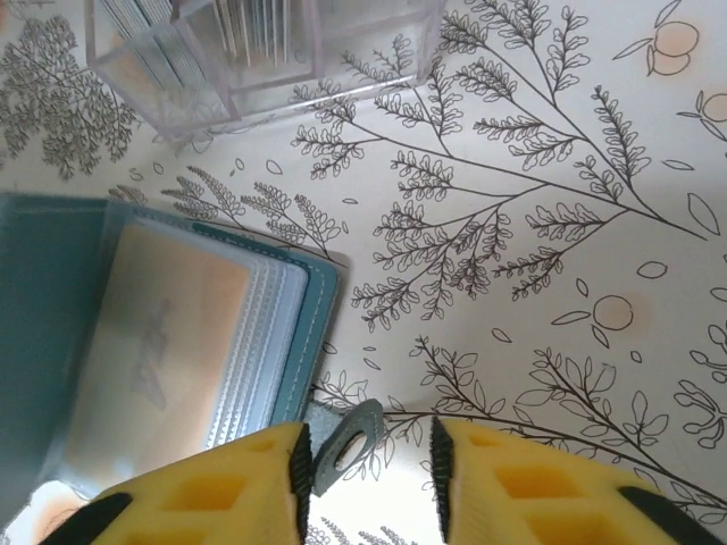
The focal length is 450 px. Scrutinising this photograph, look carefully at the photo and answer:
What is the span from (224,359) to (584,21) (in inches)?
5.31

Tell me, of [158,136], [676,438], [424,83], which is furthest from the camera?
[158,136]

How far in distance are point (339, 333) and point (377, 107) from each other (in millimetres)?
69

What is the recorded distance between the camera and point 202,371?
0.13 metres

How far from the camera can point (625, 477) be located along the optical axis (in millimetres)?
66

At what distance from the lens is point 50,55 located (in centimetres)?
18.0

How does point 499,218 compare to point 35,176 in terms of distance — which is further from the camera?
point 35,176

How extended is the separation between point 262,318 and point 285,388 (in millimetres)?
22

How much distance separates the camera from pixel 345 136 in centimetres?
13.6

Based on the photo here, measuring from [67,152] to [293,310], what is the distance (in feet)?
0.41

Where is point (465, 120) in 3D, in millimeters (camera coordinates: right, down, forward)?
(28, -43, 125)

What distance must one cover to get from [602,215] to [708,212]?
0.02 meters

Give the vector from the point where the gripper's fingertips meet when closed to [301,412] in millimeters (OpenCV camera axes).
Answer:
(-21, 7, 40)

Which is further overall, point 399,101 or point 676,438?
point 399,101

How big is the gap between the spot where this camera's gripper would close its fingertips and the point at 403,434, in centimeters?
3.6

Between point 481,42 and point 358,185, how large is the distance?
53 mm

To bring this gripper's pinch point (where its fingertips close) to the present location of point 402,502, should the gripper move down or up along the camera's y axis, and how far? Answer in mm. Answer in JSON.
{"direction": "down", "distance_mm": 30}

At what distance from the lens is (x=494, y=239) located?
0.12 meters

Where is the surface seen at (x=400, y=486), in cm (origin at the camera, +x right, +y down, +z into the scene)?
(1.0, 6.1, 12.6)

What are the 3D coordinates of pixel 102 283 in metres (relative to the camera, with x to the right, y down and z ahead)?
(-0.083, 0.003, 0.138)

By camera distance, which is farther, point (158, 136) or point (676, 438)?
point (158, 136)

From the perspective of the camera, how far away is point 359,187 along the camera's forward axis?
0.13m

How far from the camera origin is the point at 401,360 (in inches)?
5.01

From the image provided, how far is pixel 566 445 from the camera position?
113 millimetres

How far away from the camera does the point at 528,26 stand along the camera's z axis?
4.73 inches

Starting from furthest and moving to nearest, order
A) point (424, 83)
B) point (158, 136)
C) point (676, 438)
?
point (158, 136), point (424, 83), point (676, 438)

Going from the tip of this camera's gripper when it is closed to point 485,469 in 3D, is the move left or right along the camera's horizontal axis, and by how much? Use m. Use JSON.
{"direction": "right", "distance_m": 0.018}
